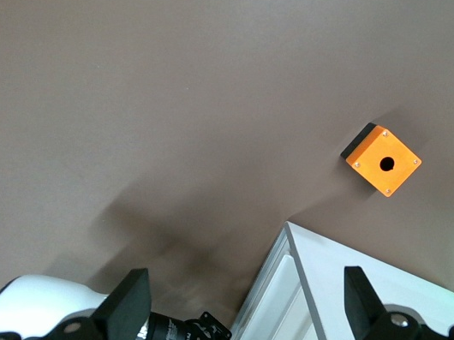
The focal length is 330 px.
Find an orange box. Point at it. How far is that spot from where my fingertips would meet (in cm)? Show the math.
Where the fingertips would meet: at (246, 273), depth ~ 16.4 cm
Orange box: at (378, 155), depth ~ 46.8 cm
Ahead = object depth - fingertip depth = 46.8 - 16.4 = 30.4 cm
Right of the fingertips ~ 16.6 cm
Down from the fingertips ~ -5.6 cm
Distance = sqrt(ahead**2 + right**2 + down**2) = sqrt(30.4**2 + 16.6**2 + (-5.6)**2) = 35.1 cm
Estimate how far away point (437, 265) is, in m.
0.594
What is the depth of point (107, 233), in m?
0.540
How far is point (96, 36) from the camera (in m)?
0.464
